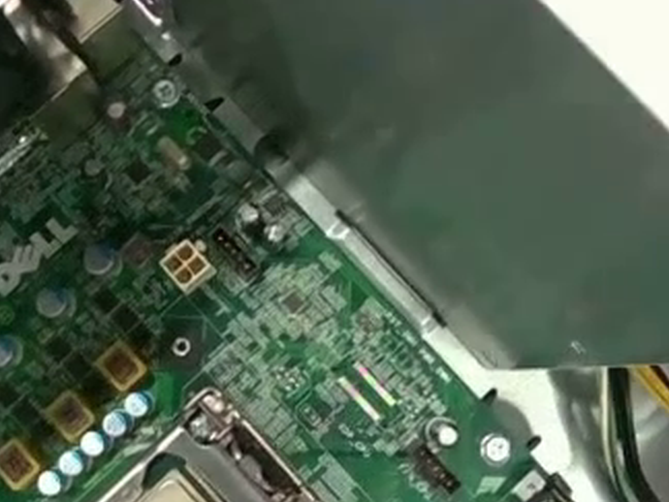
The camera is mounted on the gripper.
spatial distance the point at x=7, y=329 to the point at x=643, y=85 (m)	0.180
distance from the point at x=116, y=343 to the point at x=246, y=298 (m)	0.037
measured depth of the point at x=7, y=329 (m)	0.215
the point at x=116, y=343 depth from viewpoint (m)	0.209
